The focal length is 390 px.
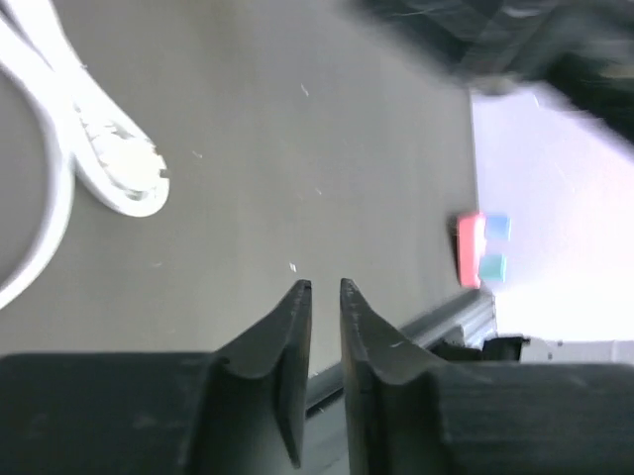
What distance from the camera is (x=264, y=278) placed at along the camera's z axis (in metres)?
0.356

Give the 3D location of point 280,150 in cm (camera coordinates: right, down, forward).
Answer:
(-3.9, -8.4, 37.1)

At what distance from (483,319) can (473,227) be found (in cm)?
26.4

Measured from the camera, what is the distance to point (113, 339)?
25.4cm

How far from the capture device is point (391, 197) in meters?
0.531

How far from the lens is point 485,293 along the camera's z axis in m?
0.854

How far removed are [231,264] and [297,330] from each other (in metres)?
0.243

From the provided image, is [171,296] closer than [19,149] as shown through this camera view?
No

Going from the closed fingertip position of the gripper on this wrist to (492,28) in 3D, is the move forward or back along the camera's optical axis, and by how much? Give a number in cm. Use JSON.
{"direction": "forward", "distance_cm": 3.7}

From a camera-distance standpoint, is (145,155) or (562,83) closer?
(562,83)

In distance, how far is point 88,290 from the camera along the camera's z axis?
9.55 inches

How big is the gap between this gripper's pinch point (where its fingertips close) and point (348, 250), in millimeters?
307

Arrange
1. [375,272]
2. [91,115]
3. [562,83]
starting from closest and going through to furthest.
[562,83] → [91,115] → [375,272]

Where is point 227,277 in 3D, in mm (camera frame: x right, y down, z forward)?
(-79, 33, 324)

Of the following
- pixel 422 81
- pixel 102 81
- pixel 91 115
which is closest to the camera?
pixel 91 115

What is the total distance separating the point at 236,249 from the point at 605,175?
71.3 centimetres

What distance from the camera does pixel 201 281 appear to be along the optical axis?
305mm

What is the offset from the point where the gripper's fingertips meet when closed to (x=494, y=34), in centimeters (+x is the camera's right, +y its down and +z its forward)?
(8.3, -11.9, 3.8)

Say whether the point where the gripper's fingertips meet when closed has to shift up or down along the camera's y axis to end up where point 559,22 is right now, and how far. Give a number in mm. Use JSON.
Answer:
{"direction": "up", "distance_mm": 121}

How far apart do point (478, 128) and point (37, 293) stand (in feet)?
2.735

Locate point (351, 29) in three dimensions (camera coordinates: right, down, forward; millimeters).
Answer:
(35, -251, 460)

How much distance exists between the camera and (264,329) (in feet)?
0.310

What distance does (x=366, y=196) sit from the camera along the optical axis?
0.483m

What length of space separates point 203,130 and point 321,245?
173 mm

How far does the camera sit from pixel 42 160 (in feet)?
0.733

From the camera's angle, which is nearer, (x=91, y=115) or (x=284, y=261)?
(x=91, y=115)

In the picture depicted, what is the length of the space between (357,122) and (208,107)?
21.1cm
